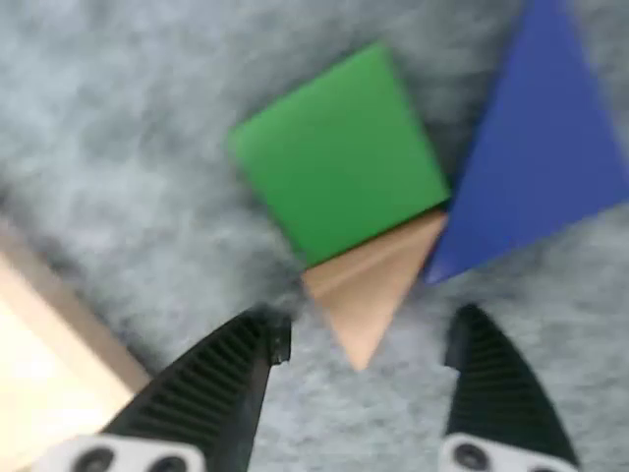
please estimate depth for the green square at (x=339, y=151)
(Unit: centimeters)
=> Around 9.0 cm
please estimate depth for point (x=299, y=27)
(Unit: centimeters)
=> Around 9.0 cm
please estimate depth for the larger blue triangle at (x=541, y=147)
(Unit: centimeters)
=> Around 8.6 cm
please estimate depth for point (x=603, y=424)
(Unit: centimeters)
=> Around 13.0 cm
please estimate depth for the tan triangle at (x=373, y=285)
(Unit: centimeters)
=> Around 10.4 cm
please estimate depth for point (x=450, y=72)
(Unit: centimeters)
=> Around 9.2 cm
